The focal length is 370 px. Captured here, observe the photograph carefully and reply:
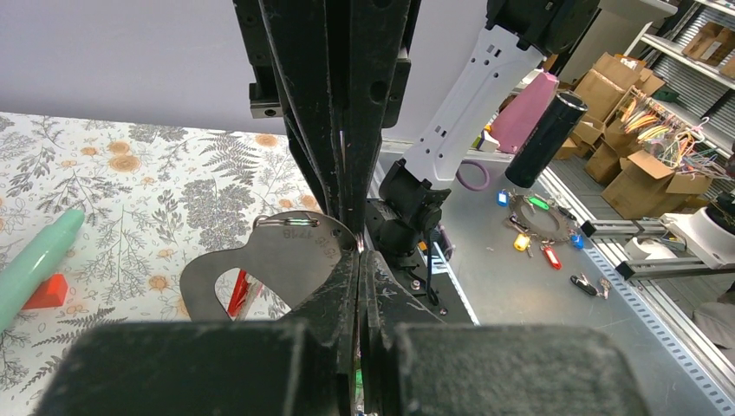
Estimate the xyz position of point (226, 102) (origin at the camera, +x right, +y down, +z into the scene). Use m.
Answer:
(-0.266, -0.204, 0.693)

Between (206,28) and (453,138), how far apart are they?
44.2 cm

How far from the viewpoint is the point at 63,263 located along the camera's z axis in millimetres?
426

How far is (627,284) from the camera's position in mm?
703

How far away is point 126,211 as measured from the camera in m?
0.503

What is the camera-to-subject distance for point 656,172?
2440 millimetres

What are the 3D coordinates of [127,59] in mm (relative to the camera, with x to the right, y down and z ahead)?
(-388, -245, 593)

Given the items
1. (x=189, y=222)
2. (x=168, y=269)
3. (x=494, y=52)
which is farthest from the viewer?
(x=189, y=222)

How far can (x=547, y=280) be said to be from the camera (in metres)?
0.649

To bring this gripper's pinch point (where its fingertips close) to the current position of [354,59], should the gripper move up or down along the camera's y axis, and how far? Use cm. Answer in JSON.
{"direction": "up", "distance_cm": 7.1}

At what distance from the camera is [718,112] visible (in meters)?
3.178

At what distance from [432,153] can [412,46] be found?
346 millimetres

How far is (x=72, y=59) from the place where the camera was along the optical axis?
57.0cm

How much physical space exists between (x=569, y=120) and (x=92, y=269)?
832 mm

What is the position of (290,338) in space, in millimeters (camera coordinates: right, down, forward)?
(-7, 11, 34)

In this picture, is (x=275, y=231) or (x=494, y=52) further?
(x=494, y=52)

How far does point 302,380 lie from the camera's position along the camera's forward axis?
3.6 centimetres

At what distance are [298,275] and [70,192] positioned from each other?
51.3 cm

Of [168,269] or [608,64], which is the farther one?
[608,64]

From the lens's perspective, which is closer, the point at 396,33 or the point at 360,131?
the point at 396,33

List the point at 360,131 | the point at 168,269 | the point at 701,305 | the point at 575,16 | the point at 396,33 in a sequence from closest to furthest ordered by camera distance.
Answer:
the point at 396,33, the point at 360,131, the point at 575,16, the point at 168,269, the point at 701,305

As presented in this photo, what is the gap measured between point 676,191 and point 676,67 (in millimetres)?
1672

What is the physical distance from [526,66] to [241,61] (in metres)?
0.478

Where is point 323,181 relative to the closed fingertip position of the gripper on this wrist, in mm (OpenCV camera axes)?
(-17, -31, 5)

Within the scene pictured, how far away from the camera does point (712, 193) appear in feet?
8.928

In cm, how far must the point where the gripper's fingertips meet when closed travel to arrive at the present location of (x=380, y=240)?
42.2

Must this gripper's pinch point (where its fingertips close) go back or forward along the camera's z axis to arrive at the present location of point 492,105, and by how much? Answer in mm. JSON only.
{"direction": "forward", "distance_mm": 284}
